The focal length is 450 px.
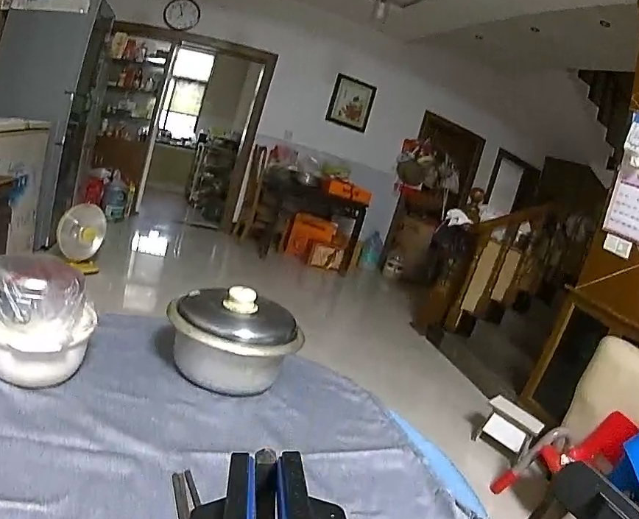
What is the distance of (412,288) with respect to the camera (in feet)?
16.223

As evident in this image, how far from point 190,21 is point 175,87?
2.602 ft

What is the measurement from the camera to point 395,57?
487.3 centimetres

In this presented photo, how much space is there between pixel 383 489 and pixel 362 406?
0.714 feet

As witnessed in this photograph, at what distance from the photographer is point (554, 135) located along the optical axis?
5.663 meters

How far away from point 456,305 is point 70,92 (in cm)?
311.2

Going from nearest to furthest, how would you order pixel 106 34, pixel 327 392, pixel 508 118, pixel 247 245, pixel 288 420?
1. pixel 288 420
2. pixel 327 392
3. pixel 106 34
4. pixel 247 245
5. pixel 508 118

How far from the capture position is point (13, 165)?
174.1 centimetres

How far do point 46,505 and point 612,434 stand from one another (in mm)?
1920

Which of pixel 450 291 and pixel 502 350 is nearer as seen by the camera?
pixel 502 350

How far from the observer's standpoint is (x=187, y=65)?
451.6cm

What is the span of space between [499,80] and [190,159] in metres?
3.994

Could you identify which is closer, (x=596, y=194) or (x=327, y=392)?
(x=327, y=392)

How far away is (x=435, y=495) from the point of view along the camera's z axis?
1.832 feet

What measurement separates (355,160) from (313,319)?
2.650 meters

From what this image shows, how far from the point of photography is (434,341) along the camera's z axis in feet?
10.922

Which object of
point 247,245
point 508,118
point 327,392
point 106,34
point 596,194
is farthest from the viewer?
point 508,118

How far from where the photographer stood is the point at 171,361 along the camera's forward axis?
69.3 cm

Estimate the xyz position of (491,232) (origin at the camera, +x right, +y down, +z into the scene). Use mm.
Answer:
(1304, -247, 3274)

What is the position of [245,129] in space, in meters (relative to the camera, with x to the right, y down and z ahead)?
(-0.754, -1.429, 4.721)

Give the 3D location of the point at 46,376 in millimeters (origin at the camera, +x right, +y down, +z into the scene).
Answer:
(-354, 141, 495)

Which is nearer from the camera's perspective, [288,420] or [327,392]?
[288,420]

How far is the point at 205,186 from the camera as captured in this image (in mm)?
5052
